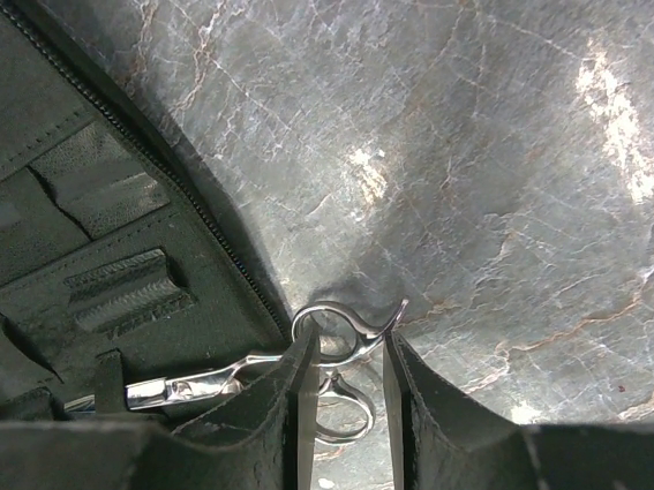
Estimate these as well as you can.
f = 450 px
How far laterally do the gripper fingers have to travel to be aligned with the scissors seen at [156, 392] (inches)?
left 3.2in
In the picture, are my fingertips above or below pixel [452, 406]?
above
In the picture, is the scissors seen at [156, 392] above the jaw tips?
no
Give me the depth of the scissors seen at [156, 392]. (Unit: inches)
about 7.4in
